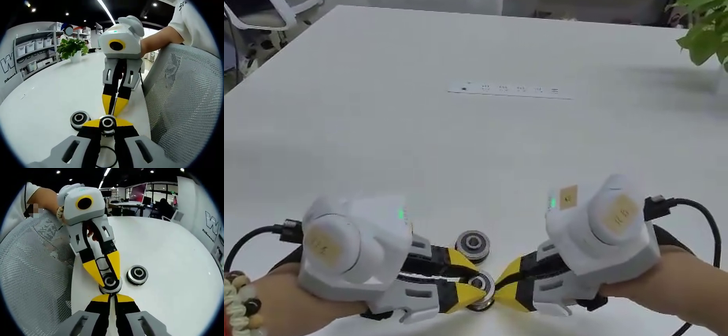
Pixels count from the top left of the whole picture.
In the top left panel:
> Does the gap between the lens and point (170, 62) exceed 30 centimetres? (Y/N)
N.
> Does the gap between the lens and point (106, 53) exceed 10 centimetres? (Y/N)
Y.
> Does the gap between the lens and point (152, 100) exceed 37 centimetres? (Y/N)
N.
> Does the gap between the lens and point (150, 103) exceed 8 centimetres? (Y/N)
Y.
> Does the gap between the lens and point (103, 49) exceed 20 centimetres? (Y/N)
N.
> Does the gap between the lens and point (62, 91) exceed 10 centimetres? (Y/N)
Y.
